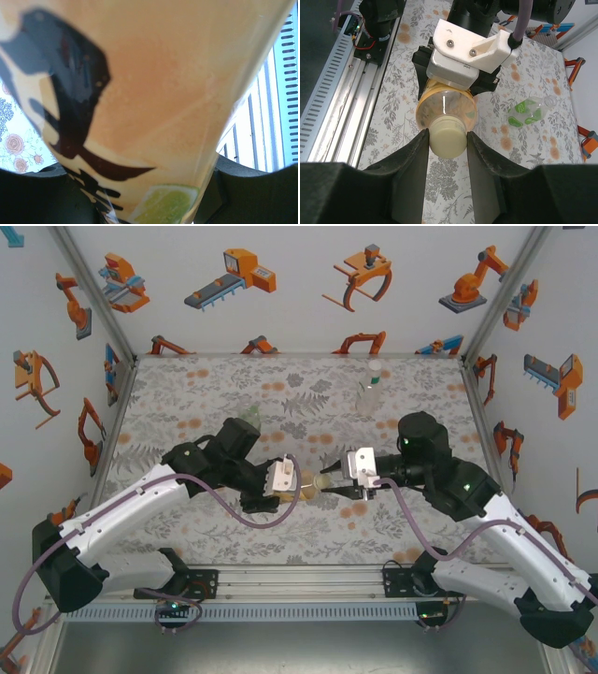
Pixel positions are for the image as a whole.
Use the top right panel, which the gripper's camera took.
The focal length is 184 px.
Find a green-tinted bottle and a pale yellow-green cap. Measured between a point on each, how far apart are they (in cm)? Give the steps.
Green-tinted bottle: pixel (529, 110), depth ≈ 48.4 cm
Pale yellow-green cap: pixel (448, 136), depth ≈ 13.9 cm
Gap across the image ≈ 21.3 cm
Depth gap = 48.4 − 13.9 = 34.5 cm
Distance = √(gap across the image² + depth gap²) = √(21.3² + 34.5²) = 40.5 cm
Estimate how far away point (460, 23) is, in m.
0.212
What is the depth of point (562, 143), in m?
0.634
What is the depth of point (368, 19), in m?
0.419
